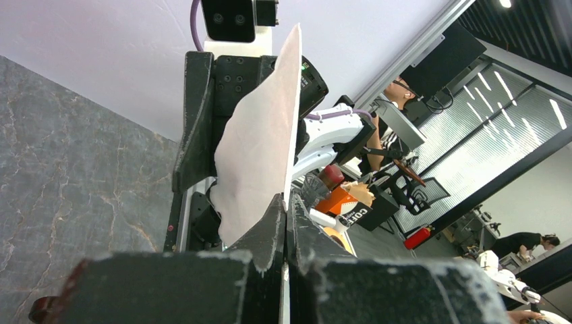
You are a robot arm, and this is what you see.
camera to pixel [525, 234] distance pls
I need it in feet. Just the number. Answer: 11
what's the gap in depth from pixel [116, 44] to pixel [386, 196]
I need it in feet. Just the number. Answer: 9
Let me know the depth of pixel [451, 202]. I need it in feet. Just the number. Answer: 13
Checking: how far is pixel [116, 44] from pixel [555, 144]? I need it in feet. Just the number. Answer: 15
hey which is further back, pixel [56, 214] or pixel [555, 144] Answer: pixel [555, 144]
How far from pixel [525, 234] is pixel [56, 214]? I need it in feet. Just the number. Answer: 14
